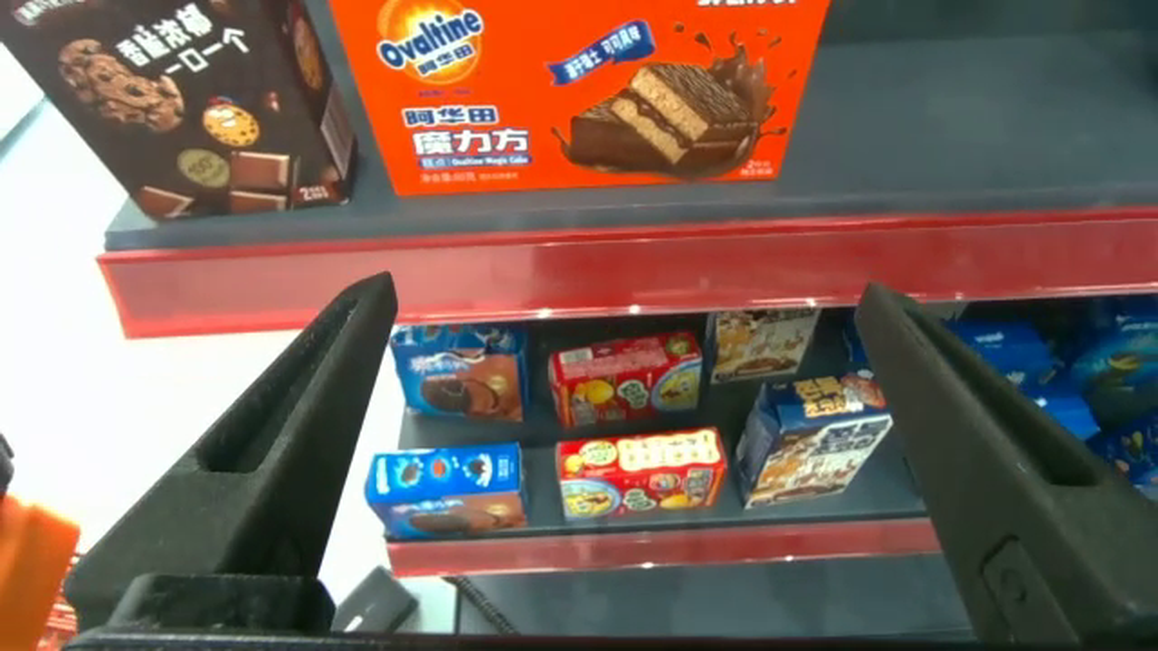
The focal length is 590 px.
[INFO] approx. length of the orange chocolate box @ x=628, y=476: 14cm
[INFO] camera depth of the brown cookie box @ x=187, y=82: 19cm
[INFO] est. distance the orange chocolate box @ x=628, y=476 to the brown cookie box @ x=187, y=82: 40cm
